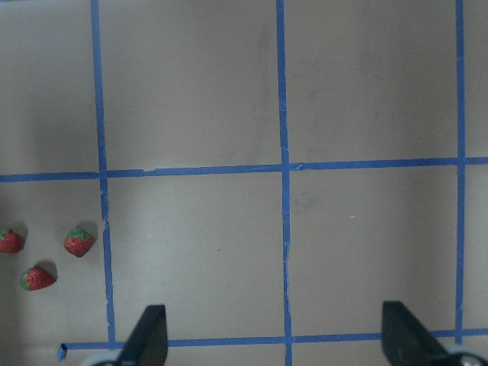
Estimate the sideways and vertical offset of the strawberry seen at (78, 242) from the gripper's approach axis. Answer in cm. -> 22.6 cm to the left and 4.6 cm down
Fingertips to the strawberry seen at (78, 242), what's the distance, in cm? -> approx. 36.6 cm
